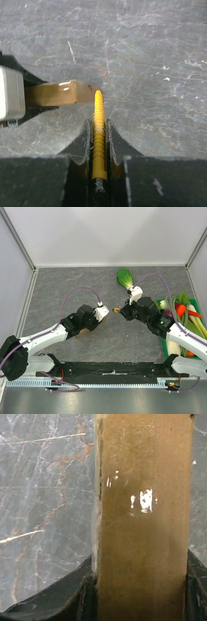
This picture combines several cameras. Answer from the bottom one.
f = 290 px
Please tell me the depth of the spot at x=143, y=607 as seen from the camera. The camera is 0.097 metres from the spot at x=143, y=607.
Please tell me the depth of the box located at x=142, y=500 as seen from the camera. The camera is 0.095 metres from the box located at x=142, y=500.
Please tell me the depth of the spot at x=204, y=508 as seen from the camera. The camera is 0.213 metres from the spot at x=204, y=508.
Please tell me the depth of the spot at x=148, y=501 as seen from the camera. The camera is 0.095 metres from the spot at x=148, y=501.
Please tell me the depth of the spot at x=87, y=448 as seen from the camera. The camera is 0.242 metres from the spot at x=87, y=448.
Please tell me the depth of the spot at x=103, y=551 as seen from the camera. The camera is 0.097 metres from the spot at x=103, y=551.
